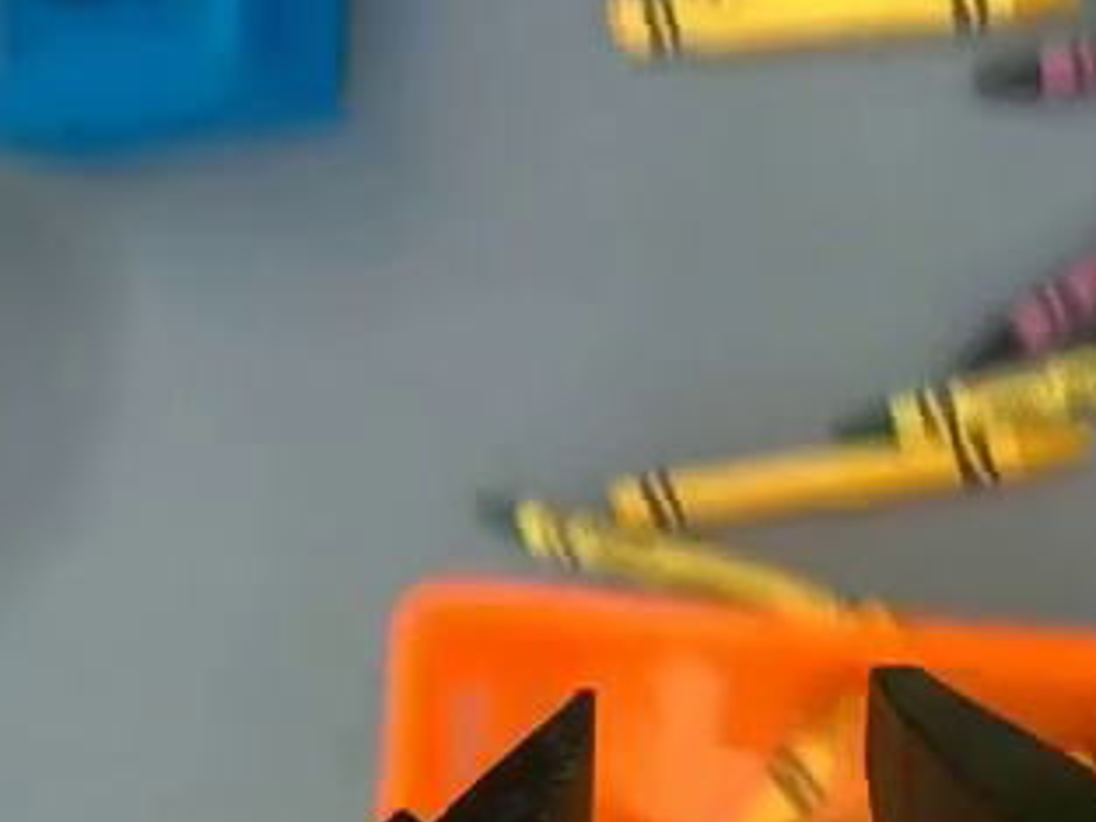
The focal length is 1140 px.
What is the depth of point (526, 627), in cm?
20.2
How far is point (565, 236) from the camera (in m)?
0.245
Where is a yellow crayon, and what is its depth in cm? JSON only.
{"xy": [842, 477], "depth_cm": 21.8}
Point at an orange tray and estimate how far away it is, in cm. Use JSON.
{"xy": [709, 676], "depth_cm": 23.1}
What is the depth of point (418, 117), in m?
0.256
